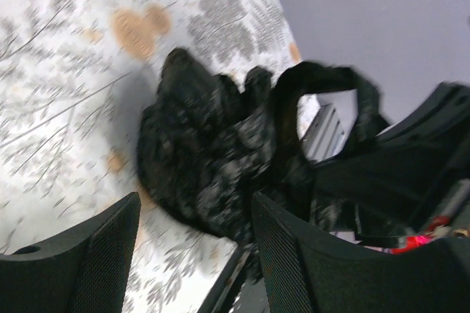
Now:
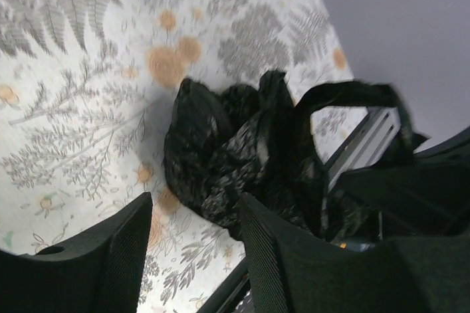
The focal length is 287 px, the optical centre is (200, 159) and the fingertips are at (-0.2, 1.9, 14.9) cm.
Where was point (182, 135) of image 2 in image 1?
[180, 106]
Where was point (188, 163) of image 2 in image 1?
[182, 143]
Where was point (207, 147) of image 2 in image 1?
[207, 126]
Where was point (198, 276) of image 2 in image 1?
[185, 285]
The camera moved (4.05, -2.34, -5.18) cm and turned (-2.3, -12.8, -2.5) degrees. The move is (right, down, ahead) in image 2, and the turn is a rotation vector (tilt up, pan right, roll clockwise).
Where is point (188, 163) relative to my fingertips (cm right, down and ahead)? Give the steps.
Match in image 1: (182, 143)
Lens distortion: small
With the camera's turn undone = (182, 143) rotated by (2.3, 12.8, 2.5) degrees = (248, 132)
Shift in x = 248 − 188 = 60 px
Pixels from centre = 248 − 200 = 48 px
Depth = (focal length × move right − pixels from centre × move ahead) / shift = (287 × 4.05 − 48 × (-5.18)) / 60 = (1162.35 − (-248.64)) / 60 = 1410.99 / 60 = 23.5 cm
Right of the camera = (x − centre x) × depth / focal length = (188 − 200) × 23.5 / 287 = -1.0 cm
Down from the camera = (y − centre y) × depth / focal length = (163 − 159) × 23.5 / 287 = 0.3 cm
Offset = (right, down, depth) − fingertips = (-1.0, 0.3, 23.5) − (-0.2, 1.9, 14.9) = (-0.8, -1.6, 8.6) cm
Is that point where the fingertips would close? no
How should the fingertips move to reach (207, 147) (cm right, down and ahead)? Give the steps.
Match in image 1: (207, 126)
Lens distortion: small
With the camera's turn undone = (207, 126) rotated by (2.3, 12.8, 2.5) degrees = (275, 115)
Shift in x = 275 − 207 = 68 px
Pixels from centre = 275 − 200 = 75 px
Depth = (focal length × move right − pixels from centre × move ahead) / shift = (287 × 4.05 − 75 × (-5.18)) / 68 = (1162.35 − (-388.5)) / 68 = 1550.85 / 68 = 22.8 cm
Right of the camera = (x − centre x) × depth / focal length = (207 − 200) × 22.8 / 287 = 0.6 cm
Down from the camera = (y − centre y) × depth / focal length = (147 − 159) × 22.8 / 287 = -1.0 cm
Offset = (right, down, depth) − fingertips = (0.6, -1.0, 22.8) − (-0.2, 1.9, 14.9) = (0.8, -2.9, 7.9) cm
Is that point where the fingertips would close? no
